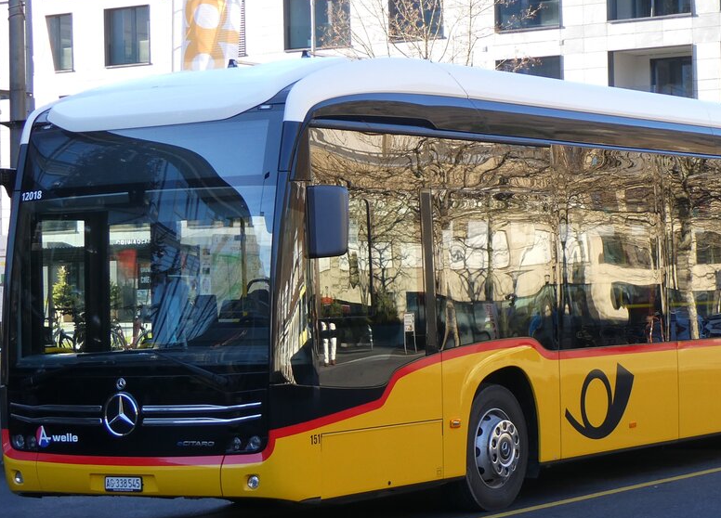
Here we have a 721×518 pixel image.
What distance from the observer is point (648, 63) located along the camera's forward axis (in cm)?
5036

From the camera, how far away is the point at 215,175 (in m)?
9.71

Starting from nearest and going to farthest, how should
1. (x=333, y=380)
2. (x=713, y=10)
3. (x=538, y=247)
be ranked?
(x=333, y=380)
(x=538, y=247)
(x=713, y=10)

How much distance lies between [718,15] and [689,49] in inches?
68.2

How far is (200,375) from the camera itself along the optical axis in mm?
9537

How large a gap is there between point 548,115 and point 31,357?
4.35 meters

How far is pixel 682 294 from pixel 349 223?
4.35 meters

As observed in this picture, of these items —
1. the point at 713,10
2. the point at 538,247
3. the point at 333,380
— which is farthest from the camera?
the point at 713,10

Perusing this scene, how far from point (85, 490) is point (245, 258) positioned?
1959mm

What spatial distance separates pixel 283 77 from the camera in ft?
32.1

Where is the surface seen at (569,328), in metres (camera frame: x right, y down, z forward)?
(1.62, 0.54, 11.70)

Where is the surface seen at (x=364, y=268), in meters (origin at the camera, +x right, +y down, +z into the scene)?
(0.03, 0.06, 9.96)

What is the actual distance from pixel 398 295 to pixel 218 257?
1.31 m

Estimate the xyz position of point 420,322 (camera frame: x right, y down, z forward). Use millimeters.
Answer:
(409, 434, 10306)

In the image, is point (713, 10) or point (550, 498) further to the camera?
point (713, 10)

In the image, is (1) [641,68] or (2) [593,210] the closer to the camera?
(2) [593,210]

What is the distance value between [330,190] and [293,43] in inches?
1791

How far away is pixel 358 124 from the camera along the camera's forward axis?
10.1 m

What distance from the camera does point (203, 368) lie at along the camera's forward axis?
9544 mm

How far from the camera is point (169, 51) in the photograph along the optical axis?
55.7m

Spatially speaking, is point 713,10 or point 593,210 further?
point 713,10

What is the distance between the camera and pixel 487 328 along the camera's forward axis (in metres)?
10.9

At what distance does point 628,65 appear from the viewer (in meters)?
50.2
